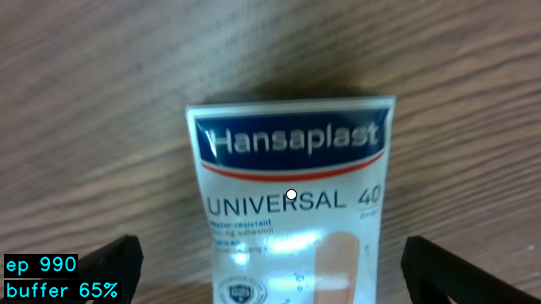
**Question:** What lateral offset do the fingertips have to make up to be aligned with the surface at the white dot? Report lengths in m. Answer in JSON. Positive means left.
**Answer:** {"left_m": -0.009}

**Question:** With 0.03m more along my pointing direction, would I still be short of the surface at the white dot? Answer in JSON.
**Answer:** {"answer": false}

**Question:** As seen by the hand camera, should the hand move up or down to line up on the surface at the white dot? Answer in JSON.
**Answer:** {"answer": "up"}

